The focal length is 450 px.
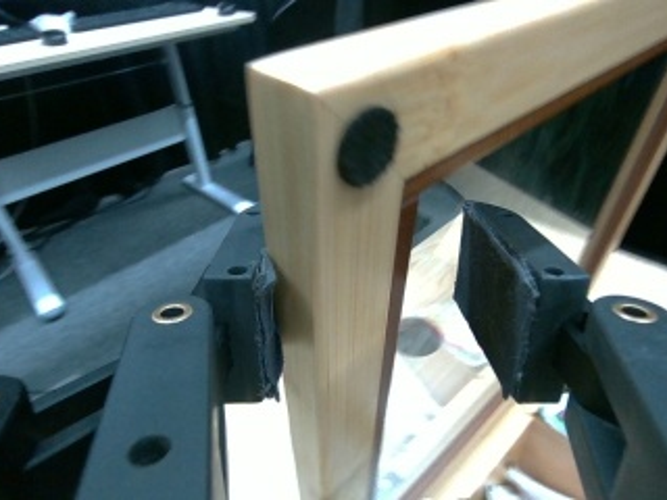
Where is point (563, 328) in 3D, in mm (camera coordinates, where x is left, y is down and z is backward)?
(-40, 13, -77)

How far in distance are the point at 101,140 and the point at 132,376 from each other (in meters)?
1.936

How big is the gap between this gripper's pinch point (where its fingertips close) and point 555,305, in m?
0.044

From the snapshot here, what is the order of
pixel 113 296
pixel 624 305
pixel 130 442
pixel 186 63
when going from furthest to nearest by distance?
pixel 186 63, pixel 113 296, pixel 624 305, pixel 130 442

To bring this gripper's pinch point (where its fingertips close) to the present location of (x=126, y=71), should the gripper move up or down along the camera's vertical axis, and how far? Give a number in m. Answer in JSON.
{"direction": "up", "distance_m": 0.709}

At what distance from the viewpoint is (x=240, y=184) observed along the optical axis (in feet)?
6.830

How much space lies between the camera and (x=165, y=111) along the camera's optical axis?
1872mm

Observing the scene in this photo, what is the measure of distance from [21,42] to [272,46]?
0.810 m

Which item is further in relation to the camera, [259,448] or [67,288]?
[67,288]

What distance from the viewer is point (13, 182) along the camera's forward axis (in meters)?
1.577

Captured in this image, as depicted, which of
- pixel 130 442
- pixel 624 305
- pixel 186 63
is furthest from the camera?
pixel 186 63

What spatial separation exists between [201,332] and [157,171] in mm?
2278

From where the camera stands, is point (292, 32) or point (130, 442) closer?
point (130, 442)

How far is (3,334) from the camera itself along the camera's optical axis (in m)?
1.399

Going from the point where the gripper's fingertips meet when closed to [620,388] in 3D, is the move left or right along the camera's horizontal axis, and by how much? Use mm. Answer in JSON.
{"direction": "right", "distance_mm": 25}

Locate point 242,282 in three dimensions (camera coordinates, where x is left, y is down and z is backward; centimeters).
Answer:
(1.6, 0.6, -7.8)

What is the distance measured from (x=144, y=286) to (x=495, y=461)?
58.92 inches

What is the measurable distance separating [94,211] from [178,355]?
216.8 cm

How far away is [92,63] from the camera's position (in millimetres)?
1696

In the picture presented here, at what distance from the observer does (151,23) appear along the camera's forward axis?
1448 millimetres

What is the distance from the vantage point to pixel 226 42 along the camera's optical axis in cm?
205.2

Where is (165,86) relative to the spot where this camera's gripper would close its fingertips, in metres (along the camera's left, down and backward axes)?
(0.718, -0.695, -1.791)

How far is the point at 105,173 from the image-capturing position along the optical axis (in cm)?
197.7

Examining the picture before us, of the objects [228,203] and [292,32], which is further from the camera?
[228,203]

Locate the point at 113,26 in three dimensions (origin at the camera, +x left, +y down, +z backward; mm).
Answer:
(706, -721, -1452)

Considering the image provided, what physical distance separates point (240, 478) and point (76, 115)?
5.996 feet

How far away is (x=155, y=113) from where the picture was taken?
72.70 inches
